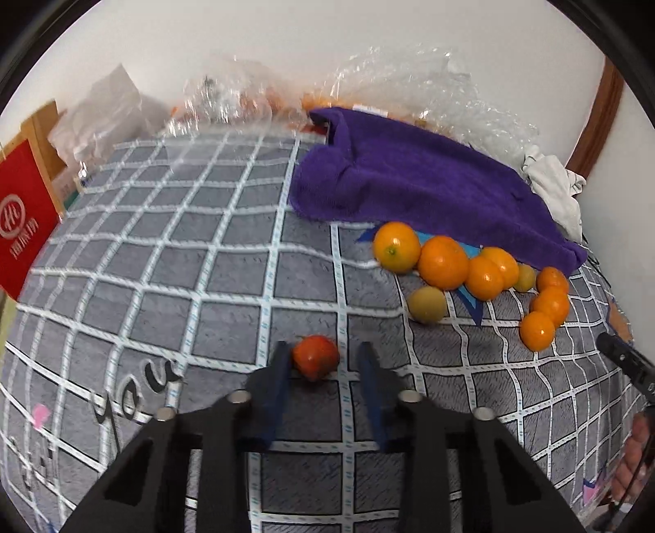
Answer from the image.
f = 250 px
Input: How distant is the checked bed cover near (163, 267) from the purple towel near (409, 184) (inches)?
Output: Around 7.4 in.
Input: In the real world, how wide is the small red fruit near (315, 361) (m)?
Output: 0.021 m
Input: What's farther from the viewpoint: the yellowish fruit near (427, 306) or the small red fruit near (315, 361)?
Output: I'd go with the yellowish fruit.
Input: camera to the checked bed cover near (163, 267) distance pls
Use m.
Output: It's 0.141 m away.
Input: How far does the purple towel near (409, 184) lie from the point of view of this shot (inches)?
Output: It's about 7.0 in away.
